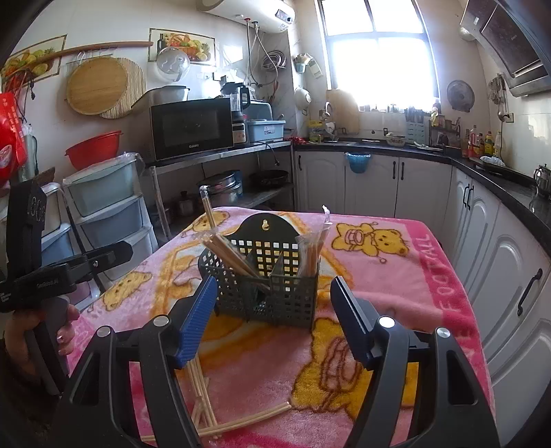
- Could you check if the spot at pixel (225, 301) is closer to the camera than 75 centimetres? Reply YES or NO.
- YES
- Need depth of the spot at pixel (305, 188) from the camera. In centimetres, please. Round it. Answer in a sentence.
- The spot at pixel (305, 188) lies at roughly 176 centimetres from the camera.
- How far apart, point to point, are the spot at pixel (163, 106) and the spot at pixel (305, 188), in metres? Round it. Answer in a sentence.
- Measured point to point, the spot at pixel (163, 106) and the spot at pixel (305, 188) are 1.30 metres apart.
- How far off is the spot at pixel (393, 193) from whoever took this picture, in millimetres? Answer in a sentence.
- The estimated depth of the spot at pixel (393, 193) from the camera is 1344 millimetres.
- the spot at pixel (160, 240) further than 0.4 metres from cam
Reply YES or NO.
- YES
